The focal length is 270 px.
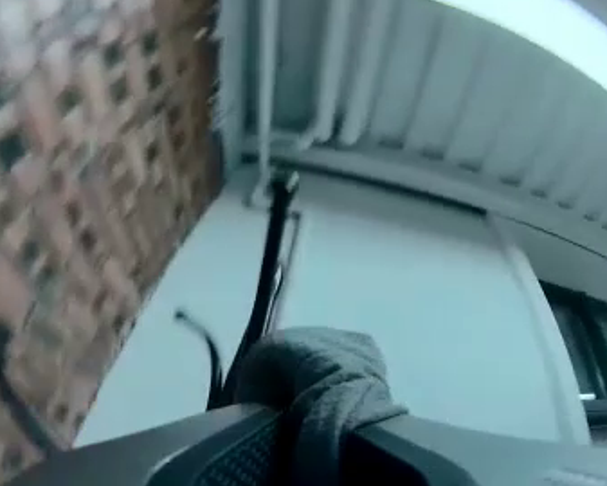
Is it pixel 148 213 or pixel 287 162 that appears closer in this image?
pixel 148 213

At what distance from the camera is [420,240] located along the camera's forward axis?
109.7 centimetres

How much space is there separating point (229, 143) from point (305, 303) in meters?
0.775

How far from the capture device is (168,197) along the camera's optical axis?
73.0 centimetres

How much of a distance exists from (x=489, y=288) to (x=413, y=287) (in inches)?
14.33

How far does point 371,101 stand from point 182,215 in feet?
3.462

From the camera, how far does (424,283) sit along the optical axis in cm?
91.5

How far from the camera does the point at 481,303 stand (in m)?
0.886

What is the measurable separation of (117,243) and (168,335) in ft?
0.881

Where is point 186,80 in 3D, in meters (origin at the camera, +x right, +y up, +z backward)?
(-0.324, 0.464, -0.676)

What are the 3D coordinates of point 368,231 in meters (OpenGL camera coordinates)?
(0.262, 0.050, -1.084)

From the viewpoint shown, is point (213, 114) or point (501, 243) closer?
point (213, 114)

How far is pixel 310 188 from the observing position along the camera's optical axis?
125.7cm

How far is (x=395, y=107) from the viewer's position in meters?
1.278

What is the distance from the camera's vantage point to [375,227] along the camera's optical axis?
43.65 inches

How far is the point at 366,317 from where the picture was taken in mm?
771

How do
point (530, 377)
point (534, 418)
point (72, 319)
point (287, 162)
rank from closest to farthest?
point (72, 319) → point (534, 418) → point (530, 377) → point (287, 162)

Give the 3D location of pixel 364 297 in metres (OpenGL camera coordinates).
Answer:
(0.193, -0.171, -0.825)

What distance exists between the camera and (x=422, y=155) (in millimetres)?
1415

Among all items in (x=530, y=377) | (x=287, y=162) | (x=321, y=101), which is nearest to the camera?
(x=530, y=377)

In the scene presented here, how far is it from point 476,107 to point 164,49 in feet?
4.527

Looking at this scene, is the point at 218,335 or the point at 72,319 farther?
the point at 218,335

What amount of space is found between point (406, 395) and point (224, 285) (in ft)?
1.946
